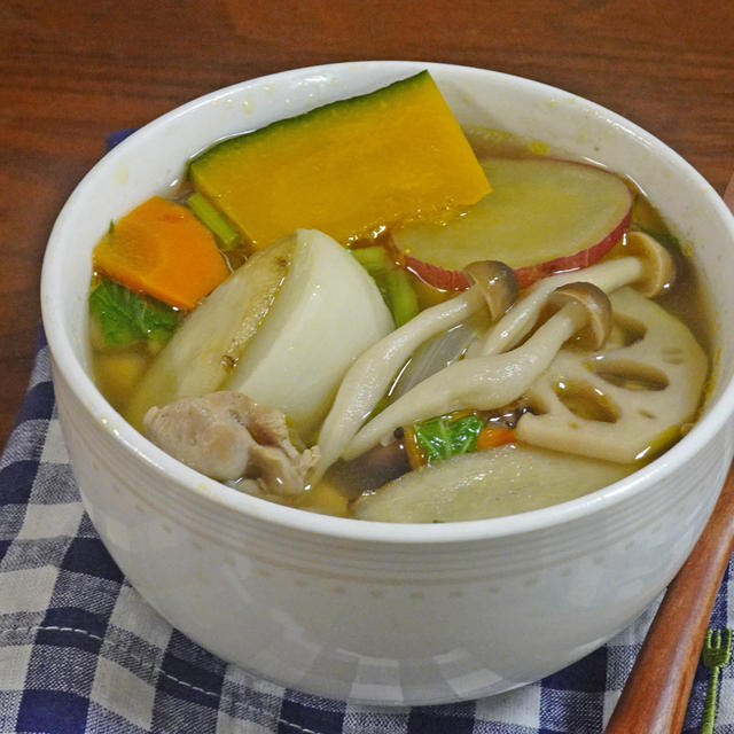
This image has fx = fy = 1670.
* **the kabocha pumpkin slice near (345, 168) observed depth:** 373 millimeters
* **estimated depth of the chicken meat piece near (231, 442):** 305 millimeters
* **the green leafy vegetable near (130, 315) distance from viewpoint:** 353 millimeters
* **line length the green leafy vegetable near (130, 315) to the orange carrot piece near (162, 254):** 18 millimeters
